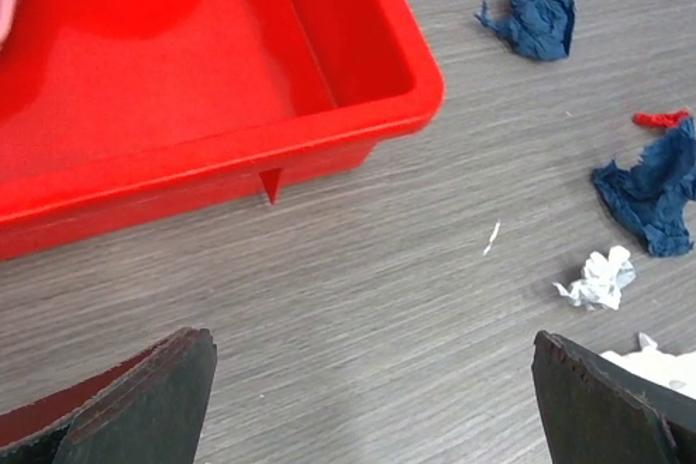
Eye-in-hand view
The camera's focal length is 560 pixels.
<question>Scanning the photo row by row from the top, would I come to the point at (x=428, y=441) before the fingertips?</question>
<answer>No.</answer>
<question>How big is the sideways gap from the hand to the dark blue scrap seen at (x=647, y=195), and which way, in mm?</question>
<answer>My estimate is 163 mm to the right.</answer>
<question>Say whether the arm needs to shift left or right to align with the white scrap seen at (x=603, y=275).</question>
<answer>Should be right.</answer>
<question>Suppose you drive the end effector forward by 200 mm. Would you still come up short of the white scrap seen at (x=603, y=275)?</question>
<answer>no</answer>
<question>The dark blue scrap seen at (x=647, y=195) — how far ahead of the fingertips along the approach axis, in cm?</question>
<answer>About 16.6 cm, forward only.</answer>
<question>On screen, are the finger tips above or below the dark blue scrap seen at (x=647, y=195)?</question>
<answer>In the frame, the finger tips are below the dark blue scrap seen at (x=647, y=195).</answer>
